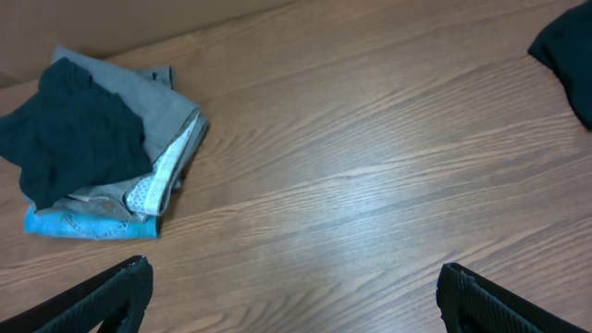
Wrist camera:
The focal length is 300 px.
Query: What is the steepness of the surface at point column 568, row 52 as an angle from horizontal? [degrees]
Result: 1
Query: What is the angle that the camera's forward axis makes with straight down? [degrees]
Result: 18
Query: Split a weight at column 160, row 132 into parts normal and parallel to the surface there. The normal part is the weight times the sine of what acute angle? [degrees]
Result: 75
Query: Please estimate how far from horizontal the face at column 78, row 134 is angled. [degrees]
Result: 10
